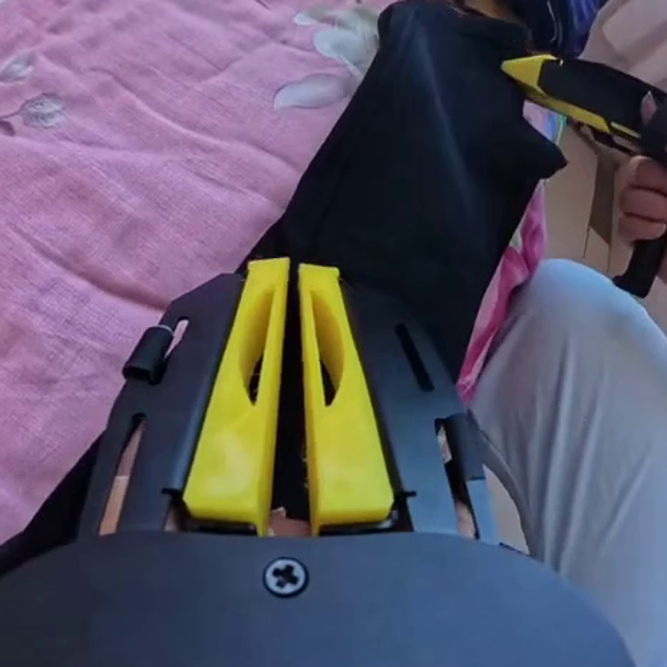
How far is point 581,386 from where the picture was taken? Roughly is fine. Write numbers in words. -> twenty-seven centimetres
point 522,476 vs point 250,69, which is further away -> point 522,476
Estimate, in the real 3D scene, the distance from point 650,392 to point 250,69. Roughly is fine. Write numbers in words. -> thirty-seven centimetres
Tell me how far into the scene point 568,489 sits, measured from the camera. Roughly is fine. Write numbers in words. -> twenty-seven centimetres
